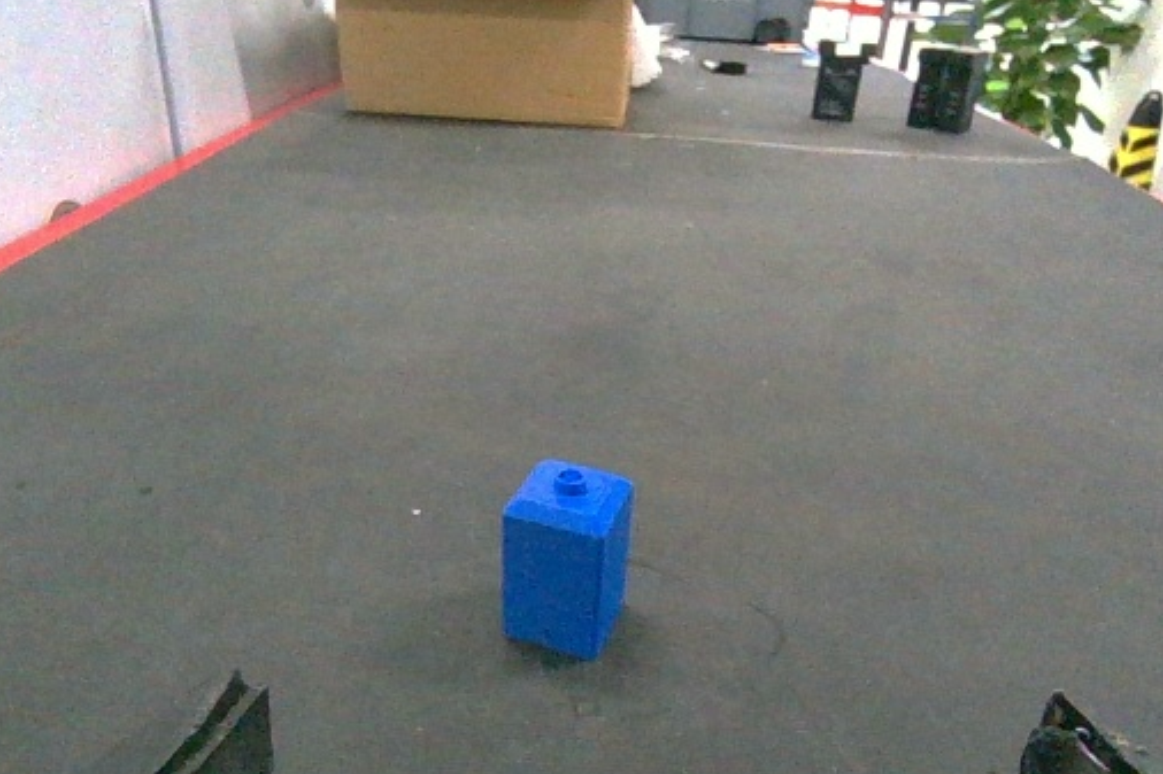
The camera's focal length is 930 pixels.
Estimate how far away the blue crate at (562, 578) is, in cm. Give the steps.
Physical size ≈ 8.1 cm
Opposite edges: (557, 651), (571, 466)
Size in the image = √((571 - 557)² + (651 - 466)²) = 186 px
Distance from the camera = focal length · physical size / size in the image = 930 · 8.1 / 186 = 40.5 cm
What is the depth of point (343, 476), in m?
0.524
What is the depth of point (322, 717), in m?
0.366
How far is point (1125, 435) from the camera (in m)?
0.615
